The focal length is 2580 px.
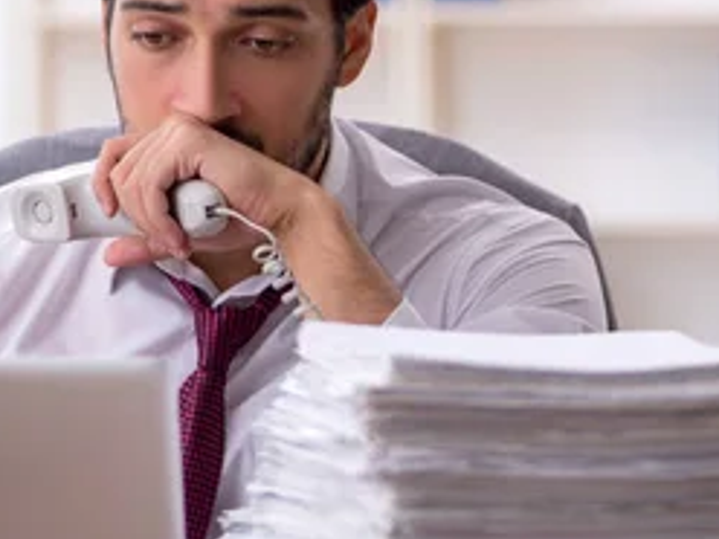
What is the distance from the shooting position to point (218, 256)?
2.27m

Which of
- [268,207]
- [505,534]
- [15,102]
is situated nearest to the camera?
[505,534]

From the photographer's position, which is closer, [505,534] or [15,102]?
[505,534]

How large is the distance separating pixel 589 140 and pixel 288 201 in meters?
2.64

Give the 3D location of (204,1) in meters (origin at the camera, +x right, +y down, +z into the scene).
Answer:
(-0.13, -0.23, 2.20)

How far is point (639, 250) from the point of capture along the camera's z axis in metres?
4.70

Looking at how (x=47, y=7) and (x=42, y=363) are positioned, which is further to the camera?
(x=47, y=7)

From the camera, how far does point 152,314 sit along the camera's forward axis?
7.54 ft

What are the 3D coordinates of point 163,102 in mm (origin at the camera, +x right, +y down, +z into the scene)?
(-168, -144, 2218)

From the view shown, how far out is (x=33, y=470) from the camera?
1.43 meters

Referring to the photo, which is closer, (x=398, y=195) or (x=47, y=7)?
(x=398, y=195)

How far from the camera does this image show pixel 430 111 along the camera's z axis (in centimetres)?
460

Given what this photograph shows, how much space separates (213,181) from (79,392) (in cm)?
73

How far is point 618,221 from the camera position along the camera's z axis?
455 centimetres

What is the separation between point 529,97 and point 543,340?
130 inches

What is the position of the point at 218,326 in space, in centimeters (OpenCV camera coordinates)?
(-12, 5, 216)

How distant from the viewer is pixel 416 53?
453 cm

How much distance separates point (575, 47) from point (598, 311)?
94.2 inches

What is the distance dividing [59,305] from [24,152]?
0.60 ft

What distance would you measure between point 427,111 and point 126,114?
2.36 m

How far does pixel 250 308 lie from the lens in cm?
219

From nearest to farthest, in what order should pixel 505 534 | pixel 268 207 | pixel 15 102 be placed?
pixel 505 534 < pixel 268 207 < pixel 15 102

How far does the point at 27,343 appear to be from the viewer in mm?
2318
